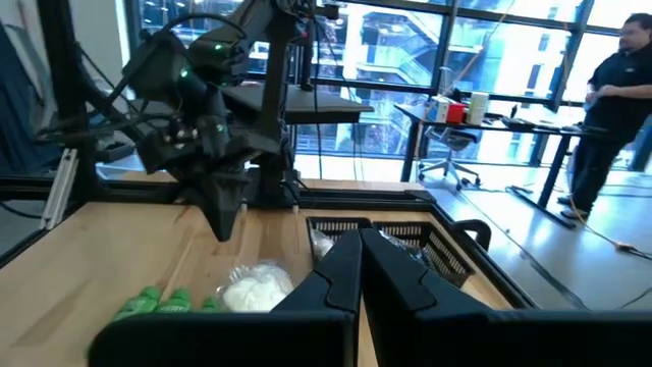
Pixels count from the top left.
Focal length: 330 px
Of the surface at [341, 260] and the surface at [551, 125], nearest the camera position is the surface at [341, 260].
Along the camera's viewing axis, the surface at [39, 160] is 2459 mm out.
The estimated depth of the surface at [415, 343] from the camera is 56 mm.
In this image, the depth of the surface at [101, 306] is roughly 406 mm.
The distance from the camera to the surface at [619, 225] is 2891 mm.
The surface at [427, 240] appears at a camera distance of 590 mm.
